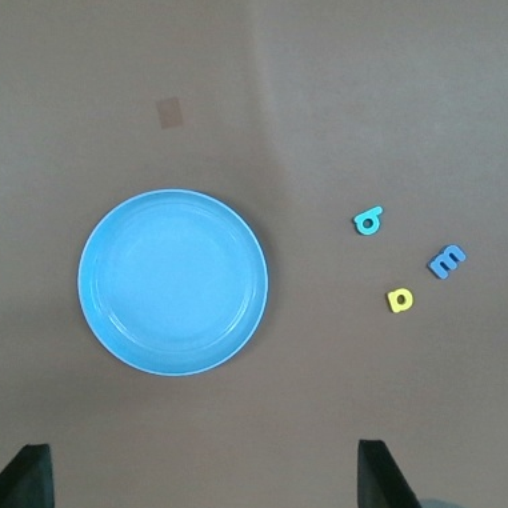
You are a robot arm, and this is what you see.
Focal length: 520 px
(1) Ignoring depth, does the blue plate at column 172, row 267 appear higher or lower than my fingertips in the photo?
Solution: higher
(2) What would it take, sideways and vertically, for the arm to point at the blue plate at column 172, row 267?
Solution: left 63 millimeters; up 16 millimeters
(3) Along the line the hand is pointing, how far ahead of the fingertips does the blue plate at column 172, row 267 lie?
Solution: 397 millimeters
